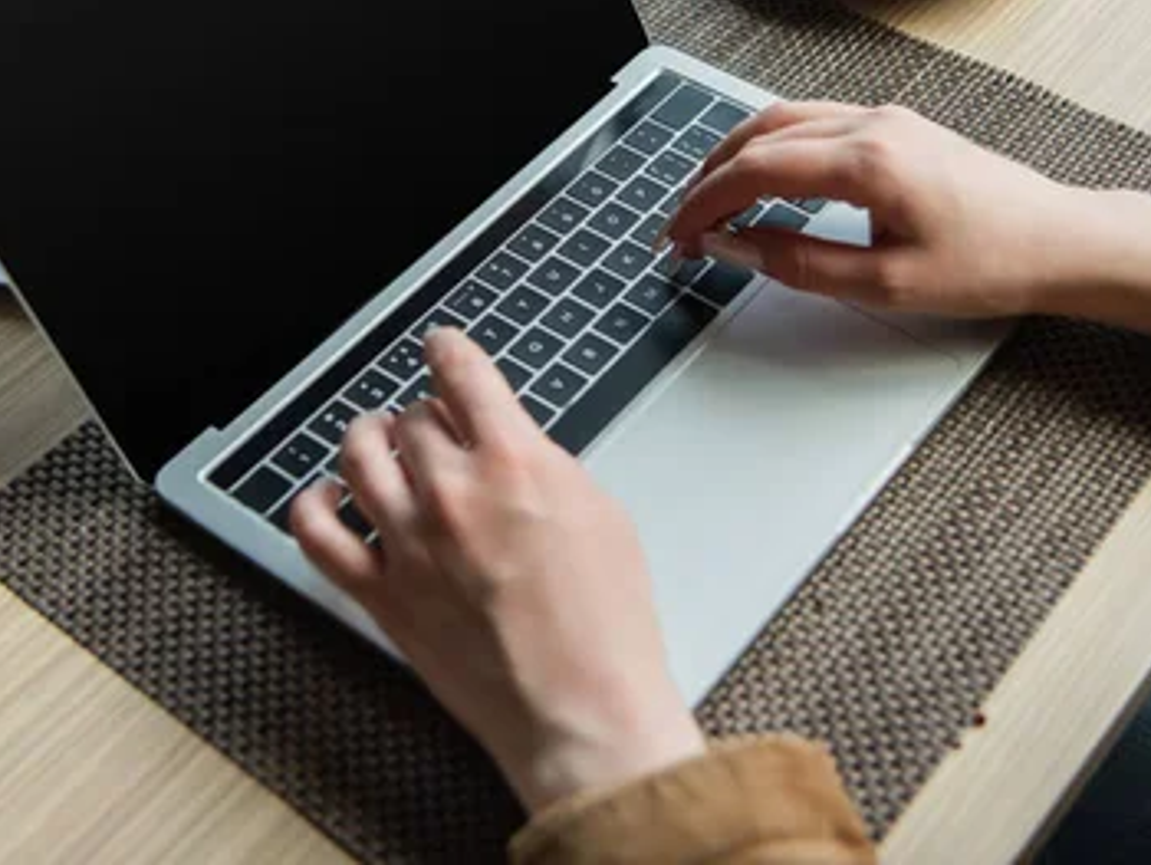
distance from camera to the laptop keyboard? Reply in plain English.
Estimated at 99.1 cm.

